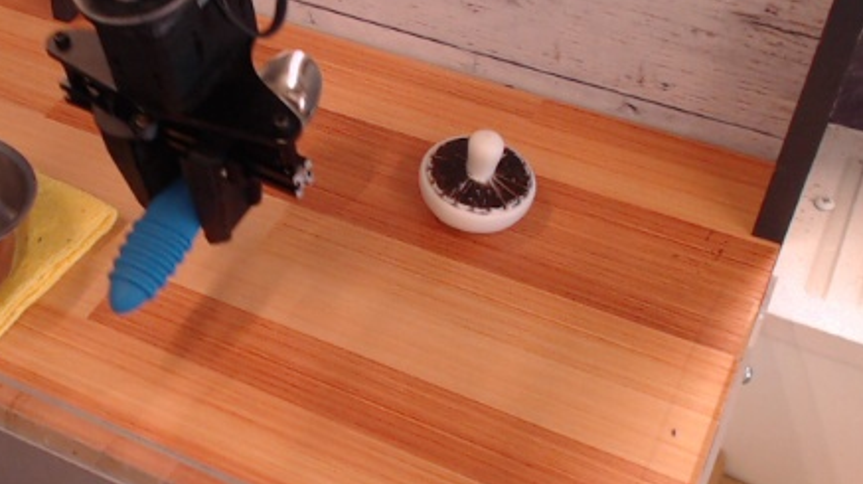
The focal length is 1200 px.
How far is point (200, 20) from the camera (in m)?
0.374
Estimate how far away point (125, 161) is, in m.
0.426
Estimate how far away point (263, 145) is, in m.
0.397
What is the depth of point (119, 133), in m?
0.412
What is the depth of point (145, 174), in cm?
43.1
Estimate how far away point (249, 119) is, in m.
0.380
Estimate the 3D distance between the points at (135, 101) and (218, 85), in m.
0.028
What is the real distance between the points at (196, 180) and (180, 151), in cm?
4.3
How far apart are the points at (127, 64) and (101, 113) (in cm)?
3.7
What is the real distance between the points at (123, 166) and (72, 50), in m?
0.046
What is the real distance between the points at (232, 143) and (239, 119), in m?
0.015
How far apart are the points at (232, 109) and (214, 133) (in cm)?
1.4
